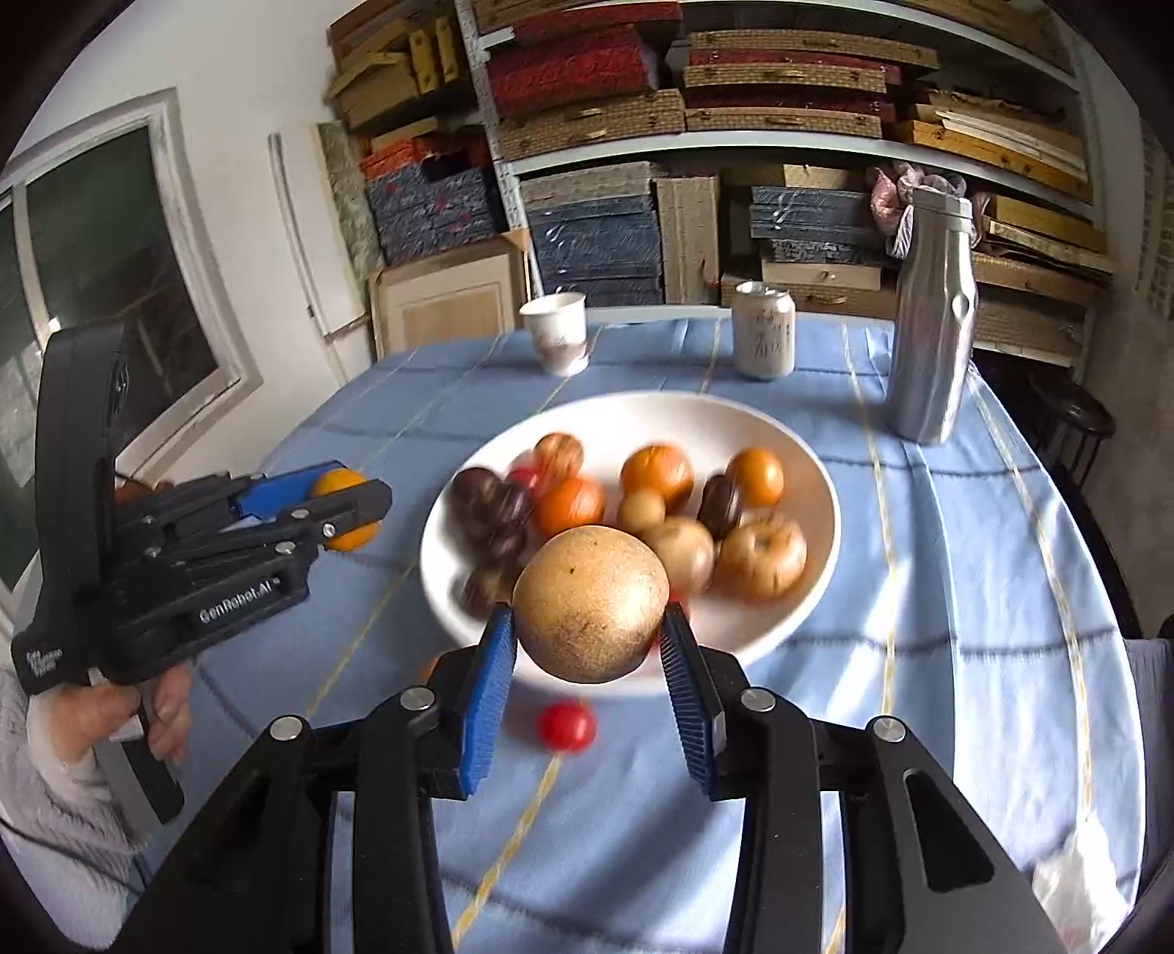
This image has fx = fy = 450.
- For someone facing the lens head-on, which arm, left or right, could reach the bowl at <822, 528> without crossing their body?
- left
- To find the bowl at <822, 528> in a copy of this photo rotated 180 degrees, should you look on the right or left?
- left
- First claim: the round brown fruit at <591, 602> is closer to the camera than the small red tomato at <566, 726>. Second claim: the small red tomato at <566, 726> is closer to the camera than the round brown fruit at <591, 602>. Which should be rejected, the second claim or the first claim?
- the second claim
